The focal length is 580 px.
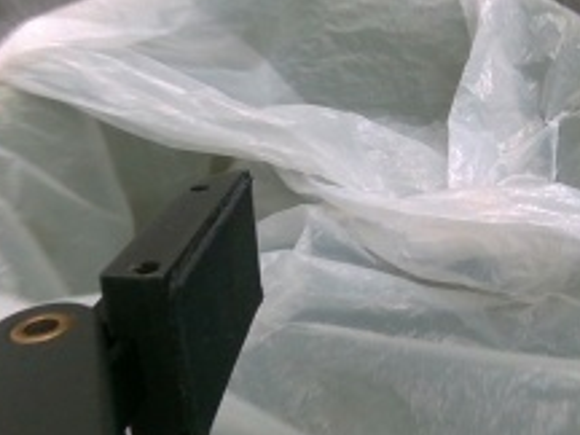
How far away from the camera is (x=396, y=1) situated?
0.227m

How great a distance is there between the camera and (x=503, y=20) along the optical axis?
0.207 metres

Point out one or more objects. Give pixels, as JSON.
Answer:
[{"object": "pale translucent plastic bag", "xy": [369, 178]}, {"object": "crumpled bag film", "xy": [436, 259]}]

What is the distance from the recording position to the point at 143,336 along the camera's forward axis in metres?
0.079

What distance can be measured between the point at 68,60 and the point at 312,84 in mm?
88

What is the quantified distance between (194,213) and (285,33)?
0.508ft

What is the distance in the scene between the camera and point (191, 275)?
0.273 feet

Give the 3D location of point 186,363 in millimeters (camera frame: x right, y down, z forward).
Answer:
(-13, 19, 81)

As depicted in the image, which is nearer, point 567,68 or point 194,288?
point 194,288

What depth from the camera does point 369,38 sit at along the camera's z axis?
0.232 metres

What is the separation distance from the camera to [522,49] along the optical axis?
20.3cm

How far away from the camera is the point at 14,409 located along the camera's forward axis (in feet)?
0.212

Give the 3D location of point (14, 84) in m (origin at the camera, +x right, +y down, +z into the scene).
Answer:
(-0.081, -0.040, 0.194)

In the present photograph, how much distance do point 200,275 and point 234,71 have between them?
15.5cm

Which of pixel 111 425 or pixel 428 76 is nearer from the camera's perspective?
pixel 111 425

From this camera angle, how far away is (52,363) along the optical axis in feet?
0.233

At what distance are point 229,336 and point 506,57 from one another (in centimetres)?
15.9
